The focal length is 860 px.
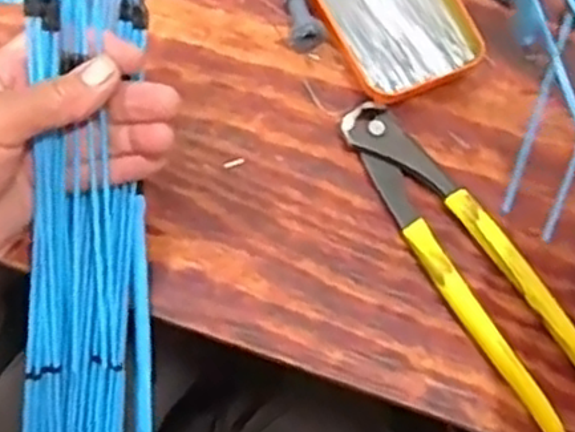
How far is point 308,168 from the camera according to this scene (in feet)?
1.62

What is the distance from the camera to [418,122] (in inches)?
20.29

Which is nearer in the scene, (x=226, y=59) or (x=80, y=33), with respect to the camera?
(x=80, y=33)

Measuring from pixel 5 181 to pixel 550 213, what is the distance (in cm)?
28.7

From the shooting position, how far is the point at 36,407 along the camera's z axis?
444mm

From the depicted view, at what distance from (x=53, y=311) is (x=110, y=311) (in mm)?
30

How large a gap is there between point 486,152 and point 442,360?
0.420ft

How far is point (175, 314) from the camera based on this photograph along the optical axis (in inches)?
18.12

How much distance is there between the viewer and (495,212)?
1.610ft

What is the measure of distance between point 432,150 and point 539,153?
6.1 centimetres

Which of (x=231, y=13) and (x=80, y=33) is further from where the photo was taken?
(x=231, y=13)

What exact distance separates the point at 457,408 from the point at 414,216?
0.351ft

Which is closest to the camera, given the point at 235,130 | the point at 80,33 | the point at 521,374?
the point at 80,33

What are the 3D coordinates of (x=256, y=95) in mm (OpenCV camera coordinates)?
(-18, -72, 507)

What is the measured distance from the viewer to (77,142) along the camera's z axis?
0.42 metres

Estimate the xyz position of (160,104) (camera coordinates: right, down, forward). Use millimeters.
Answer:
(-60, -52, 399)

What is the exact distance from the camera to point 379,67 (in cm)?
51.6

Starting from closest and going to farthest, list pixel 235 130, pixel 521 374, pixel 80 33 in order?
pixel 80 33 < pixel 521 374 < pixel 235 130

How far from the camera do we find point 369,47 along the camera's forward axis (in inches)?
20.54

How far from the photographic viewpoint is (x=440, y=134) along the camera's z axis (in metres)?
0.51

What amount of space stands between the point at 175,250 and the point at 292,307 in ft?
0.23

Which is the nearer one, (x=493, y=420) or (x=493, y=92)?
(x=493, y=420)

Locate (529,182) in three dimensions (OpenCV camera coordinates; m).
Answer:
(0.138, -0.019, 0.494)
